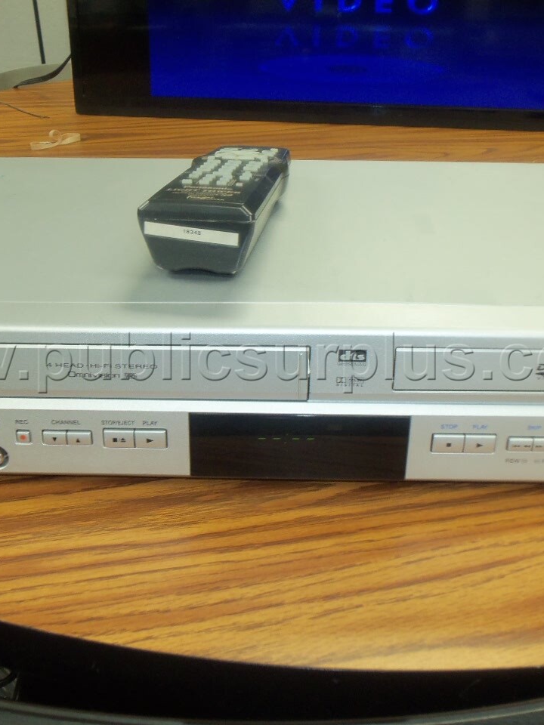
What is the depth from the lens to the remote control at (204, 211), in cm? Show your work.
Edge pixels: (138, 207), (276, 206)
Actual size parallel to the image plane ≈ 8.1 cm
Size in pixels = √((276 - 138)² + (207 - 206)²) = 138 px
Focal length ≈ 810 px
Depth = focal length · actual size / size in pixels = 810 · 8.1 / 138 = 47.5 cm
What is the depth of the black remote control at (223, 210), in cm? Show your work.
Edge pixels: (138, 207), (275, 206)
Actual size parallel to the image plane ≈ 8.1 cm
Size in pixels = √((275 - 138)² + (207 - 206)²) = 137 px
Depth = focal length · actual size / size in pixels = 810 · 8.1 / 137 = 47.9 cm
